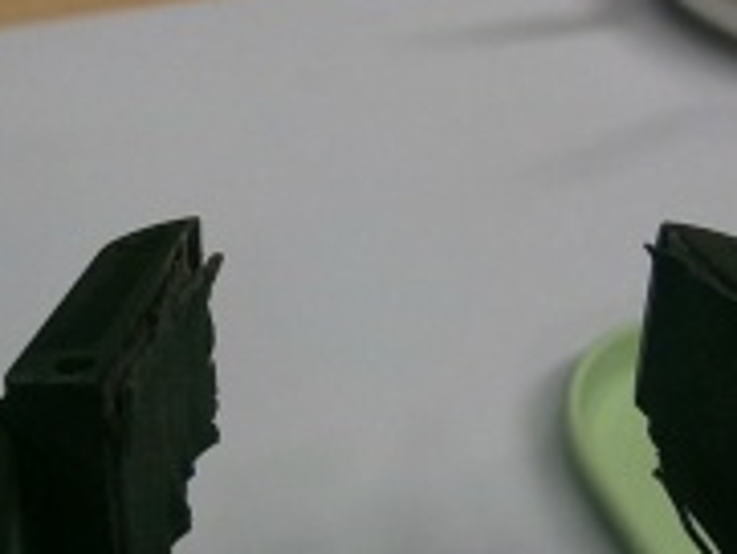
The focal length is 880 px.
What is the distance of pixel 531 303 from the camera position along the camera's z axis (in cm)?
25.6

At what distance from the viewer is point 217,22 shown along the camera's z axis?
0.360 m

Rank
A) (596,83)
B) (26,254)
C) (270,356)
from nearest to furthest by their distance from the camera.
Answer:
1. (270,356)
2. (26,254)
3. (596,83)

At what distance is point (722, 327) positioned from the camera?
0.291 ft

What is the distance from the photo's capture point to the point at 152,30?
35.3 cm

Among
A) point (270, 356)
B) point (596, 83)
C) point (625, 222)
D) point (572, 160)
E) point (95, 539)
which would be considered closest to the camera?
point (95, 539)

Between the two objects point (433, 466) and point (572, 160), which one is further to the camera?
point (572, 160)

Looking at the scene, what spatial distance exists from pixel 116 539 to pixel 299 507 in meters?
0.134

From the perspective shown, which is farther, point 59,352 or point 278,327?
point 278,327

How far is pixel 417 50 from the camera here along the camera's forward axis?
1.148 ft

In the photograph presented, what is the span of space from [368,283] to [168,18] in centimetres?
17.0

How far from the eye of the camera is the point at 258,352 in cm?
23.8

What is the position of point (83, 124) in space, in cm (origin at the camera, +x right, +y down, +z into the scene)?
(-10.0, -5.4, 30.6)

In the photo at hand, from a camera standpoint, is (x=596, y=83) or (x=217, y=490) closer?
(x=217, y=490)

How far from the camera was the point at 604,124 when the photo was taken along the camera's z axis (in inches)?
12.66

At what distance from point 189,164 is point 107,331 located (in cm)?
22.2

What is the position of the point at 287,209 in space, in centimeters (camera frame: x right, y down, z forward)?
(-2.6, -2.1, 27.9)

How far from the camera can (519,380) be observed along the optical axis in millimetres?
236

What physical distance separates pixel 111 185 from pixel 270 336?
8.3cm

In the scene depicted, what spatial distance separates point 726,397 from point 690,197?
22.2 centimetres

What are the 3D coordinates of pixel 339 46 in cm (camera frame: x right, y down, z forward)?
(-1.2, -9.2, 35.1)

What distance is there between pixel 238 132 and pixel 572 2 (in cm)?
17.1

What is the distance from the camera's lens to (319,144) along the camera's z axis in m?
0.304
